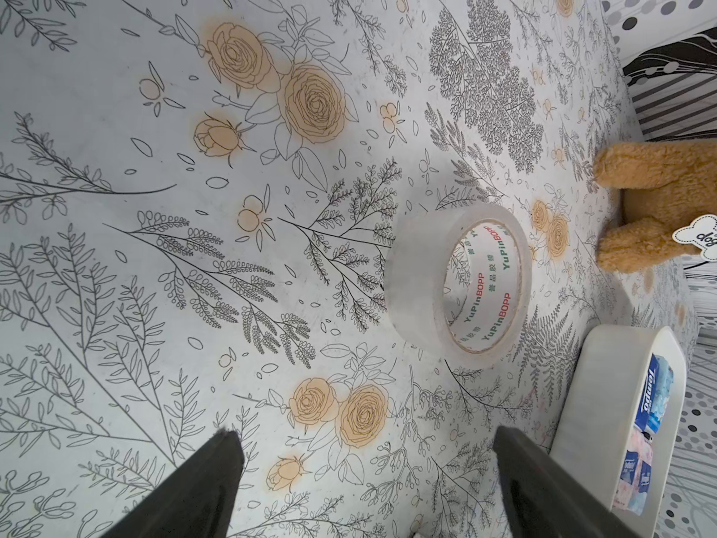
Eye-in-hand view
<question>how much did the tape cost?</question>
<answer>can't tell from the photo</answer>
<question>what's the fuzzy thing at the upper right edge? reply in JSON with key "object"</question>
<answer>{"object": "brown plush toy"}</answer>
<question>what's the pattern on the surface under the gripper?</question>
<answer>flowers and leafy sprigs</answer>
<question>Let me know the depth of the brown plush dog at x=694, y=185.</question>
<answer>About 297 millimetres.</answer>
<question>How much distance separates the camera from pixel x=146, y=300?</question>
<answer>About 136 millimetres.</answer>
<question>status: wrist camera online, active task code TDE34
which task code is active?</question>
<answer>TDE34</answer>
